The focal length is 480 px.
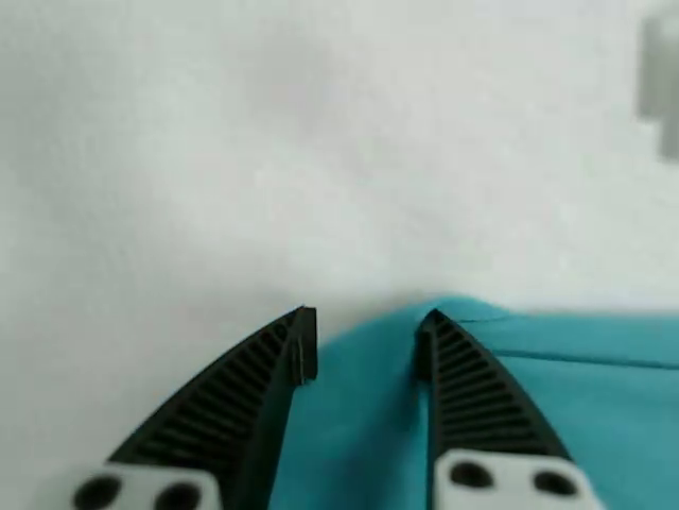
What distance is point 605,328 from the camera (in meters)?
0.13

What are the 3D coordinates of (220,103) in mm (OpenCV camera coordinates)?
(-34, -43, 138)

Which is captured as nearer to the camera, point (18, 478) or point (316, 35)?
point (316, 35)

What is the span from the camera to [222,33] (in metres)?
0.14

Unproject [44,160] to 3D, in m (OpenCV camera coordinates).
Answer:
(-0.091, -0.029, 0.149)

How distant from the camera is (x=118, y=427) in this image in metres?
0.16

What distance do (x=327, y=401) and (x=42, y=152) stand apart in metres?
0.12

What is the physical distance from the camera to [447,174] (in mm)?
131

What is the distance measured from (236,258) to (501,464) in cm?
9.4

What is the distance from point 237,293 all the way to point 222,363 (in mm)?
41

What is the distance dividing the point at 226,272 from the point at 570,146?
10.2 cm

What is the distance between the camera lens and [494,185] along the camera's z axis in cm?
13.0

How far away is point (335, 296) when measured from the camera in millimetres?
141

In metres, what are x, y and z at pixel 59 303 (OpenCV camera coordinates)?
(-0.090, 0.016, 0.155)

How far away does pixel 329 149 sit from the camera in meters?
0.14

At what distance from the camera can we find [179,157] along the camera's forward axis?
0.14 meters

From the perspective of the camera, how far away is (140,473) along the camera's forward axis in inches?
2.91

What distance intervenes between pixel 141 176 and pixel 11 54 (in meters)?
0.05

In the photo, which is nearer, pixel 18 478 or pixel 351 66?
pixel 351 66
